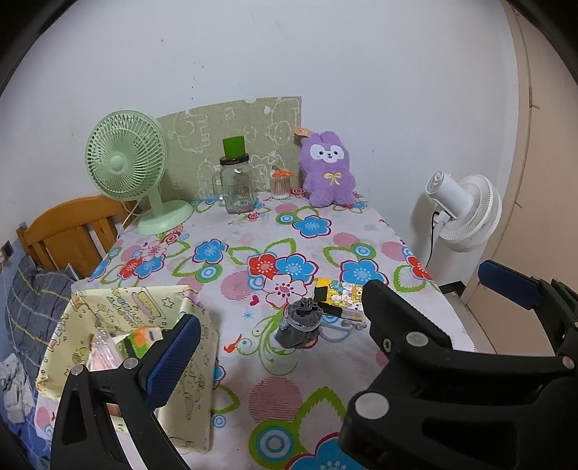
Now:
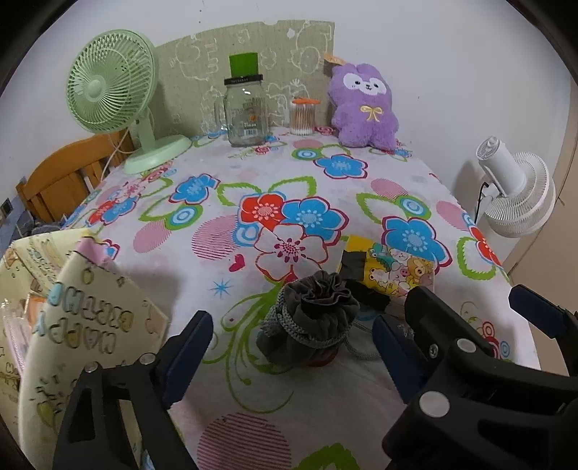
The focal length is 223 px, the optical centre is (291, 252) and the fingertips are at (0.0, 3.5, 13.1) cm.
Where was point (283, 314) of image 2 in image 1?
[288, 318]
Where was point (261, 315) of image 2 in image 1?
[274, 326]
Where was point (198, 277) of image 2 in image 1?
[231, 310]
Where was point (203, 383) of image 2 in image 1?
[248, 365]
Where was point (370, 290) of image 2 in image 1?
[330, 305]
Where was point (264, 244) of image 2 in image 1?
[269, 288]
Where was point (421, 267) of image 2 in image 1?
[360, 290]
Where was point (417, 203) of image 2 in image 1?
[366, 247]
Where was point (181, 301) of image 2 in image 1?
[224, 325]
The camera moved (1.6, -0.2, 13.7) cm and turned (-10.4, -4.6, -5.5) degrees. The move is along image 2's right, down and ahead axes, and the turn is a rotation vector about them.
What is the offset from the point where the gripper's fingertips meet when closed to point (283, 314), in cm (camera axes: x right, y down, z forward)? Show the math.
Match in image 1: (288, 318)
Lens distortion: too large to triangulate
Depth by eye: about 10.4 cm
Right of the camera = (x - centre x) * depth / focal length = (283 - 291) * 10.4 / 223 = -0.4 cm
Down from the camera = (y - centre y) * depth / focal length = (314 - 252) * 10.4 / 223 = 2.9 cm
From the fingertips = (right, down, depth) - fingertips = (-0.4, 2.9, 10.4) - (0.0, 3.5, 13.1) = (-0.4, -0.6, -2.7) cm
Would closing now pinch that exact spot? maybe
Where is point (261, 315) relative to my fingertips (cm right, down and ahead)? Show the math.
Match in image 1: (274, 326)
Lens distortion: too large to triangulate
Depth by eye: about 15.6 cm
Right of the camera = (x - centre x) * depth / focal length = (261 - 291) * 15.6 / 223 = -2.1 cm
Down from the camera = (y - centre y) * depth / focal length = (315 - 252) * 15.6 / 223 = 4.4 cm
From the fingertips = (right, down, depth) - fingertips = (-2.1, 4.4, 15.6) - (0.0, 3.5, 13.1) = (-2.1, 0.9, 2.5) cm
Would closing now pinch that exact spot? no
